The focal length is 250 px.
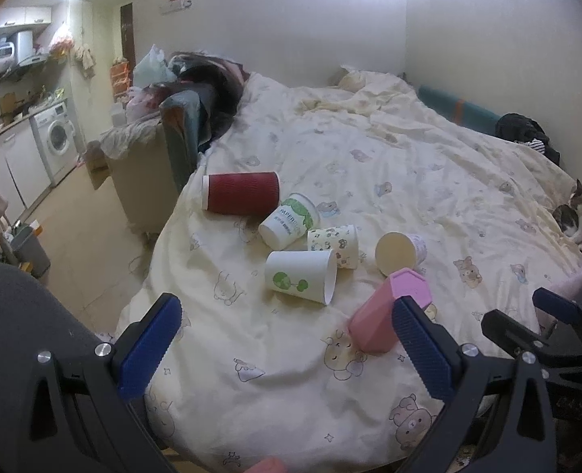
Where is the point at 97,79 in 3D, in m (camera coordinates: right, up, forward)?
(-2.452, 1.953, 1.922)

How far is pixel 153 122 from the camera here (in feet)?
2.328

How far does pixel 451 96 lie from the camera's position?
113.1 cm

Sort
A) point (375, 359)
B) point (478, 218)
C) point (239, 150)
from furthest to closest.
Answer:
point (239, 150) > point (478, 218) > point (375, 359)

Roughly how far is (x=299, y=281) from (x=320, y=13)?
184.5cm

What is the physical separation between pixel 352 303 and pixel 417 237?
14.9cm

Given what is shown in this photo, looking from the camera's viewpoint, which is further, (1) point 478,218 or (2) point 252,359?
(1) point 478,218

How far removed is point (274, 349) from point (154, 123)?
826mm

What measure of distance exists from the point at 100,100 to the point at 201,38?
2.161m

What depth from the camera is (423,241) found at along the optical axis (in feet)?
1.154

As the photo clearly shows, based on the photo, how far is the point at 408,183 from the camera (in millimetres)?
554

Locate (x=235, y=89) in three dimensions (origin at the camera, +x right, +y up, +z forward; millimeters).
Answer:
(-285, 758, 1098)

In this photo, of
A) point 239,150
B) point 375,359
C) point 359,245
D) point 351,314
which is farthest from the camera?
point 239,150

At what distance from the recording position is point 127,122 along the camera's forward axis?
29.56 inches

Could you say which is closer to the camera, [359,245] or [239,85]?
[359,245]

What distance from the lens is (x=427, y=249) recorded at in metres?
0.400

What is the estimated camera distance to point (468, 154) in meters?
0.681

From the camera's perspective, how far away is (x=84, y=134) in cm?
194.1

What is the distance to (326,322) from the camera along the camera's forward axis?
27.5 cm

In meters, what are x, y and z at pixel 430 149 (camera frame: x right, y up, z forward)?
(0.499, 0.304, 0.745)

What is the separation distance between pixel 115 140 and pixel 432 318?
1006 mm

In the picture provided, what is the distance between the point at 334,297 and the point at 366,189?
12.21 inches

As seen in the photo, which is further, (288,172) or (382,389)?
(288,172)
